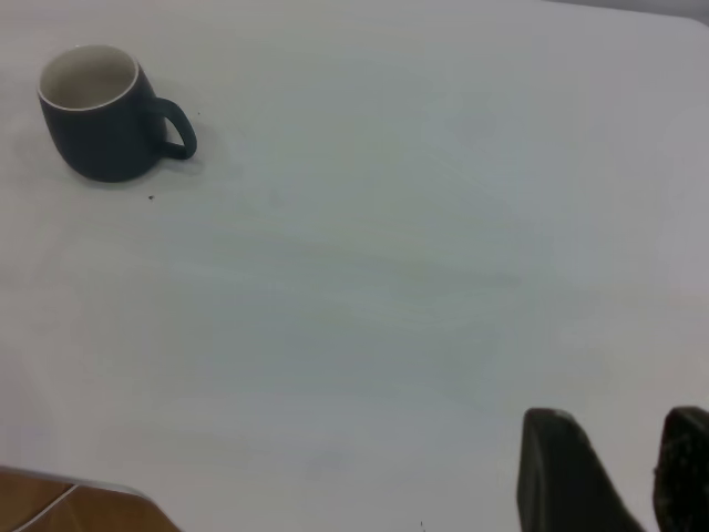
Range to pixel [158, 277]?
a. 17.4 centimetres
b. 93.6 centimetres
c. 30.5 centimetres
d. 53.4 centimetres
d
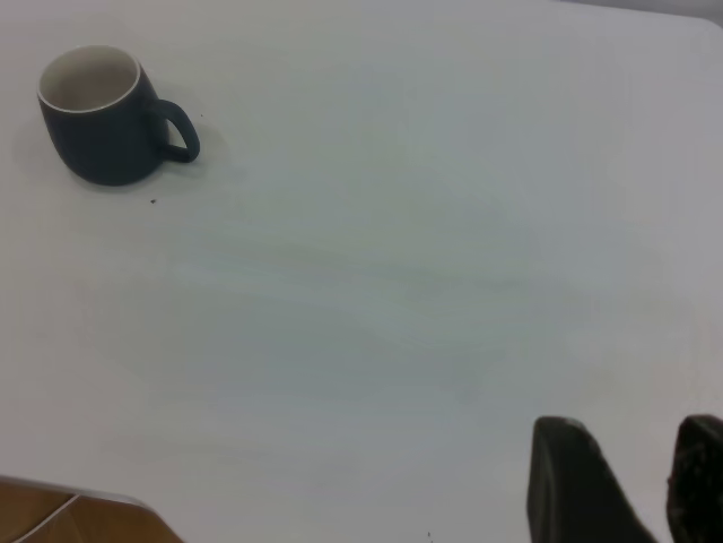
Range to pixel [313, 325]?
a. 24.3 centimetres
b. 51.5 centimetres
b
